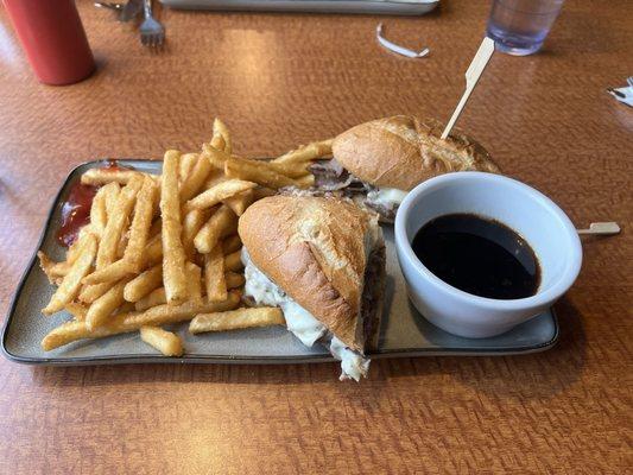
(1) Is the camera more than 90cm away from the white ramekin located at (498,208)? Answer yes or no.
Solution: no
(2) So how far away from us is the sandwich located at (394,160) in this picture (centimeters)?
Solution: 39.0cm
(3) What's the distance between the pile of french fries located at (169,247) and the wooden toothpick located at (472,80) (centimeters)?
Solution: 18.2cm
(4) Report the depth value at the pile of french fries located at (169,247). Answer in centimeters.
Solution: 35.6cm
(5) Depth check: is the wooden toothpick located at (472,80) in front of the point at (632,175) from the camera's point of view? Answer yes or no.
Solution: yes
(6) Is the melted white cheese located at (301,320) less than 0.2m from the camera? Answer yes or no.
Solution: no
